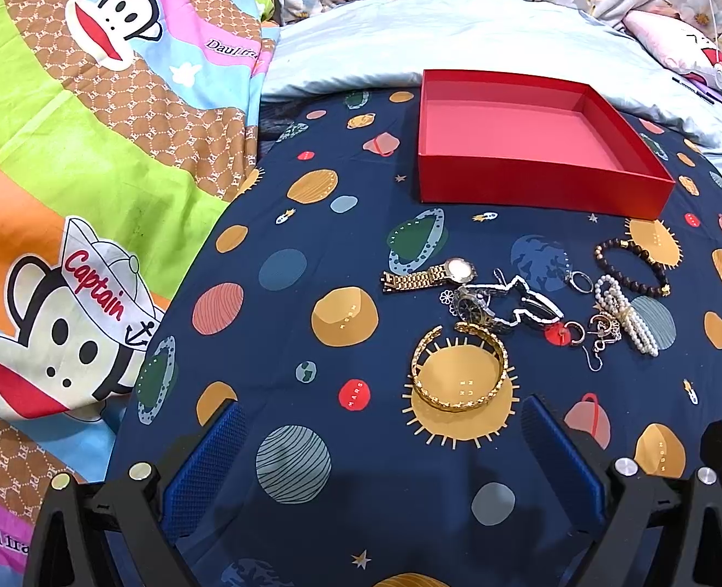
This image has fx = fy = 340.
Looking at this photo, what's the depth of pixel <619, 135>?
around 27.0 cm
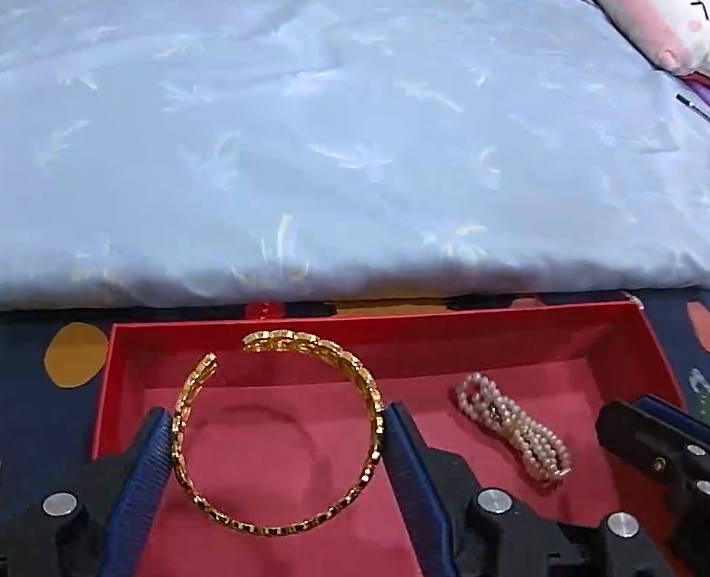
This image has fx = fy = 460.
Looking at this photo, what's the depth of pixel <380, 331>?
around 17.8 cm
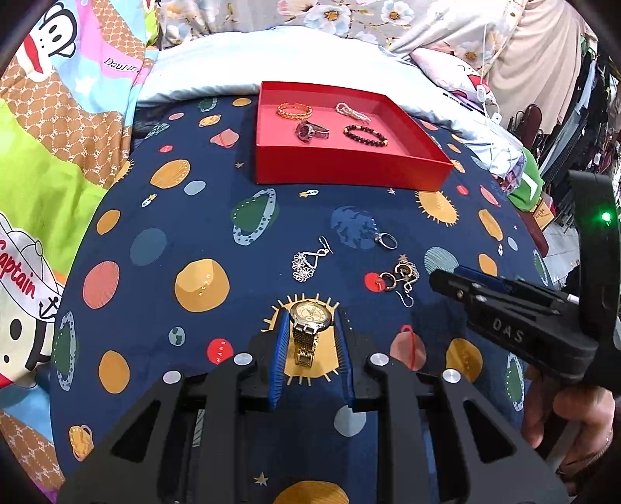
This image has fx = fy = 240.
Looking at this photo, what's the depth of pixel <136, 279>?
around 16.5 cm
